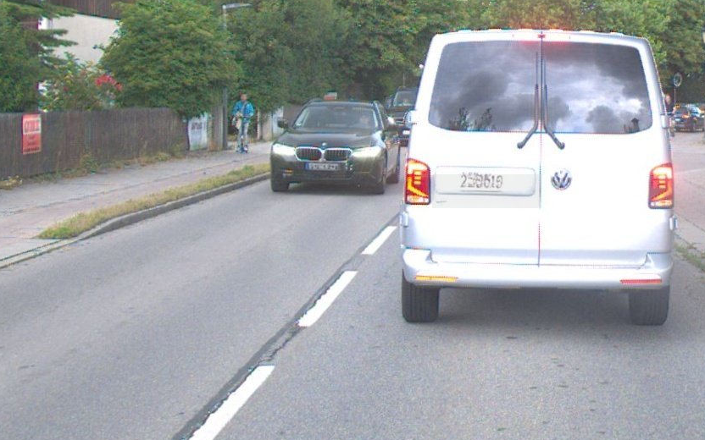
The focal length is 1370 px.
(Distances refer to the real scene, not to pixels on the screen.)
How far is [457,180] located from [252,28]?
35.5m

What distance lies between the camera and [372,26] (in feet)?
185

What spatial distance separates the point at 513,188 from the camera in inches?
344

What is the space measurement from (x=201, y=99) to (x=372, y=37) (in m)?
24.4

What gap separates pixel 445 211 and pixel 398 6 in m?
49.1

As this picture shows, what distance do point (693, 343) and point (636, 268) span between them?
0.58 metres

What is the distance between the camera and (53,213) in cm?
1771

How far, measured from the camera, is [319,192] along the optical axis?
2281cm

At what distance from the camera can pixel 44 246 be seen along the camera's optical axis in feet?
48.3

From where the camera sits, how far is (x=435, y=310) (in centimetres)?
901

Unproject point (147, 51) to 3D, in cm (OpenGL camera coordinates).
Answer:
(-476, 377, -3253)

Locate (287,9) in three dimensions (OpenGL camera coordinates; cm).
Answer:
(-206, 639, -4391)

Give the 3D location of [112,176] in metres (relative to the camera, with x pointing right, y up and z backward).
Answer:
(-4.26, 0.76, -25.24)

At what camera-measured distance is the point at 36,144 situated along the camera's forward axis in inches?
912

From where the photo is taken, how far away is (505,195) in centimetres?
870

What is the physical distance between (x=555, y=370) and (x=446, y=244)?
1236 mm

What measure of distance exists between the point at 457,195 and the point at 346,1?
4759cm

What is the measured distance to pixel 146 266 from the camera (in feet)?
42.2
